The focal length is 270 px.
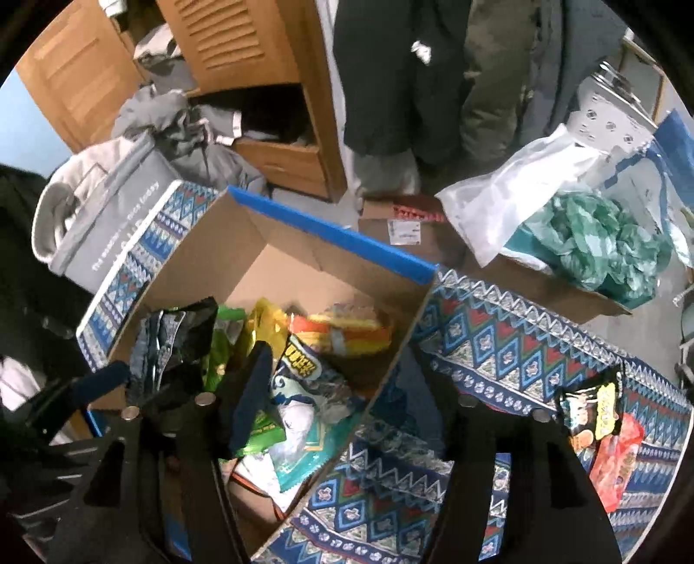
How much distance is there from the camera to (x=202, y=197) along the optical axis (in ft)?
1.339

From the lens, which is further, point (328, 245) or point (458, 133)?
point (458, 133)

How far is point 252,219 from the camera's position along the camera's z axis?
0.974 ft

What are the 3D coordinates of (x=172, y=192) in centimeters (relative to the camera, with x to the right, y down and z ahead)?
(-32.5, -17.6, 44.1)

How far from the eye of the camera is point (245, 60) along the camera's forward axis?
43.7 centimetres

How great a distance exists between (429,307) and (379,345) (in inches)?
3.07

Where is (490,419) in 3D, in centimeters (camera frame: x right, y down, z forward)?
(4.8, 4.3, 6.4)

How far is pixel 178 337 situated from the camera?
0.145 m

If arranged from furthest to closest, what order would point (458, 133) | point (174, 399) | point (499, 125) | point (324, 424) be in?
point (458, 133), point (499, 125), point (324, 424), point (174, 399)

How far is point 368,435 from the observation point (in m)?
0.220

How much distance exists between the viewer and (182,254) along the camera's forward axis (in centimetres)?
23.9

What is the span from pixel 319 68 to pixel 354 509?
744mm

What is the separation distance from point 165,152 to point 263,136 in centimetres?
33.4

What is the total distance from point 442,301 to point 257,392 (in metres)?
0.217

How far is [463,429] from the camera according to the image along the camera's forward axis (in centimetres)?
6.3

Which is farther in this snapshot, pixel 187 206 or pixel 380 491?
pixel 187 206

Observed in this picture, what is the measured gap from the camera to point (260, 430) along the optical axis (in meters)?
0.169

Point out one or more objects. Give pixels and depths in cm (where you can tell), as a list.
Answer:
- red packet [615,463]
- black-and-yellow packet [589,412]
- blue patterned cloth [499,346]: 22.6 cm
- black packet [172,342]: 14.2 cm
